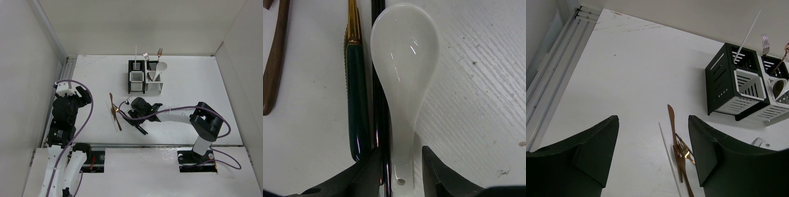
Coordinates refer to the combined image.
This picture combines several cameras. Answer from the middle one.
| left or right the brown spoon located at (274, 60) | left |
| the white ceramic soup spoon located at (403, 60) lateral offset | right: 0.2 centimeters |
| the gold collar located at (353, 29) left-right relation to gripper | left |
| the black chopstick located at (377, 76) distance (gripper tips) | 5.5 centimeters |
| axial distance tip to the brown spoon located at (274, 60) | 4.7 centimeters |
